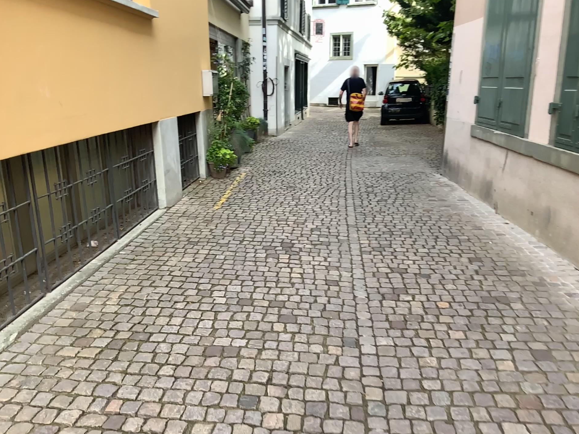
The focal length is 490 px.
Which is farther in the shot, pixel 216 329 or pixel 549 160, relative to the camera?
pixel 549 160

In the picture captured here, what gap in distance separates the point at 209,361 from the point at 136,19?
3.38m

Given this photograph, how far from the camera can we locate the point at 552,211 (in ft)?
13.8

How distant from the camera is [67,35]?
3.27 metres

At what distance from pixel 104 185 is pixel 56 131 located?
974 millimetres

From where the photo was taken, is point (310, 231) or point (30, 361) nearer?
point (30, 361)

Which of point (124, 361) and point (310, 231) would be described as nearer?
point (124, 361)

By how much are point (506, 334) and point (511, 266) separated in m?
1.18

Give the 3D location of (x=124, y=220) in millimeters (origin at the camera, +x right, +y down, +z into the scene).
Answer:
(-1539, 30, 4527)

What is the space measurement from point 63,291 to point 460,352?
2.60 metres

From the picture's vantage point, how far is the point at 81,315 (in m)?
3.04

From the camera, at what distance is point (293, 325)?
9.85ft

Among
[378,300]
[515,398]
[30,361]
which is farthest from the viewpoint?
[378,300]

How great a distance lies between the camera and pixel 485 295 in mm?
3382

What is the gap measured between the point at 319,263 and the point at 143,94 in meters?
2.43

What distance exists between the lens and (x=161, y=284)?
354 cm

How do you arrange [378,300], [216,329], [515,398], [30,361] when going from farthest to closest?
[378,300]
[216,329]
[30,361]
[515,398]

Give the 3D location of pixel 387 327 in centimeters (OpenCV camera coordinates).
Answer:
(60, 68, 299)

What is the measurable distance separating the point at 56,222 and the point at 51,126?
0.73 m

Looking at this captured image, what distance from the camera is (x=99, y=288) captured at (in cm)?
343

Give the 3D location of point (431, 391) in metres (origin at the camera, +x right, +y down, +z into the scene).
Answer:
(0.69, 0.85, 2.38)

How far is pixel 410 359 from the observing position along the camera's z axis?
2646 mm

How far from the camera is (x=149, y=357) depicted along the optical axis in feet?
8.59
